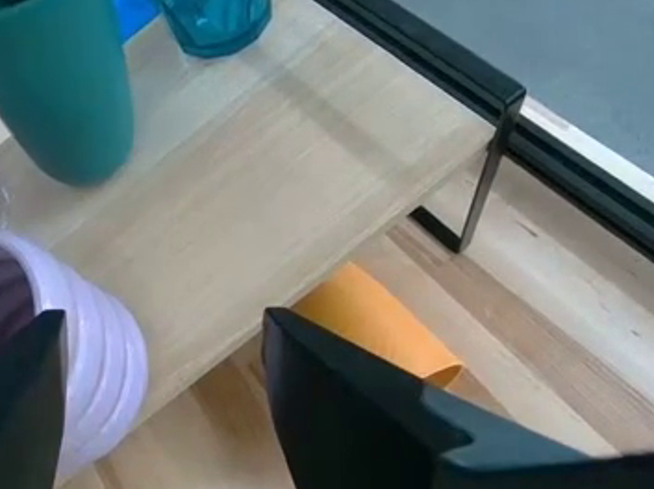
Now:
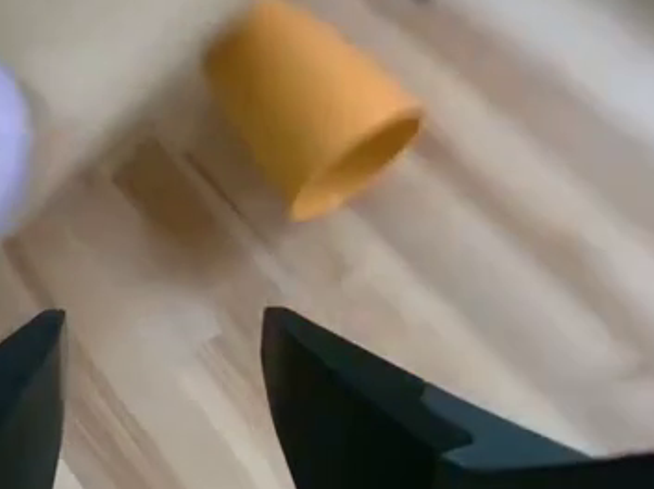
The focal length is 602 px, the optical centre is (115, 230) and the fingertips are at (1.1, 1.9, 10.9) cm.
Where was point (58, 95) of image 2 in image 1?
[170, 331]
